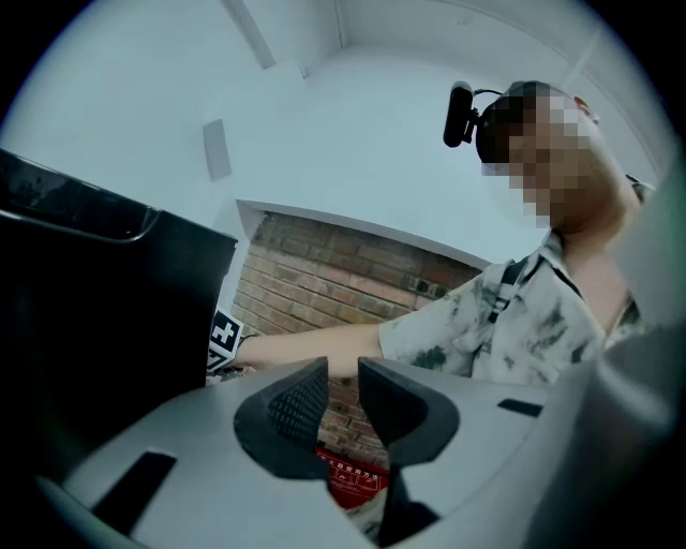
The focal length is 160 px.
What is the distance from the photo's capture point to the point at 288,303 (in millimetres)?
615

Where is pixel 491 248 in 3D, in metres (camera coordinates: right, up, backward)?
(0.421, 0.078, -0.361)

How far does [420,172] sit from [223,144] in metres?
0.70

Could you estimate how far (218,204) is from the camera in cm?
50.7

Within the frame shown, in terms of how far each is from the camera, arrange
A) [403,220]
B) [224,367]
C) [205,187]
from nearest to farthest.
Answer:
[224,367]
[403,220]
[205,187]

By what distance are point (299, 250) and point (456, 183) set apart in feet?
1.95

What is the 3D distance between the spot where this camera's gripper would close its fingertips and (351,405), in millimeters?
604

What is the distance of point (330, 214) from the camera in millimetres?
466

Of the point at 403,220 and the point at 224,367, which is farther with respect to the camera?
the point at 403,220

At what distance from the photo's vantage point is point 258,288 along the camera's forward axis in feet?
2.12

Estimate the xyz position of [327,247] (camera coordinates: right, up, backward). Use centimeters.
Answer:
(-5.8, 11.0, -61.1)

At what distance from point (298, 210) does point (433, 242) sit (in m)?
0.43

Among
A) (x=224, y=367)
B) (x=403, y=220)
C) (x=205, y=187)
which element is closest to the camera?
(x=224, y=367)

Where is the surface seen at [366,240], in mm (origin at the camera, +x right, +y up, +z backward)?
(86, 130, -585)

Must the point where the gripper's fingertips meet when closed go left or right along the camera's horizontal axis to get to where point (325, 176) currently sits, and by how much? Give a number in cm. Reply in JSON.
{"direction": "left", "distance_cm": 6.1}

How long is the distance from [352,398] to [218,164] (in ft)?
3.45

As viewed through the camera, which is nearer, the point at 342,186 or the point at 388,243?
the point at 342,186

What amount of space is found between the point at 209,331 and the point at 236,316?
0.68 metres

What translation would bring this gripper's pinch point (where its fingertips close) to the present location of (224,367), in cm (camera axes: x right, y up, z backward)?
(-22.3, -11.3, -12.3)

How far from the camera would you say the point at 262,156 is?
44.7 centimetres

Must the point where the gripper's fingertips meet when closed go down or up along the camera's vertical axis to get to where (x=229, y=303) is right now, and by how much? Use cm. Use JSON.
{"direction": "down", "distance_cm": 7.7}

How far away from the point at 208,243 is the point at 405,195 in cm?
46.5

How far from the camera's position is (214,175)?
0.51m

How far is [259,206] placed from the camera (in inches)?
22.00

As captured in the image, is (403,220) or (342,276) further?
(342,276)

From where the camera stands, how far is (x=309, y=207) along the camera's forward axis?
464 mm

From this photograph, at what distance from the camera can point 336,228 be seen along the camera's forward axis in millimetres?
611
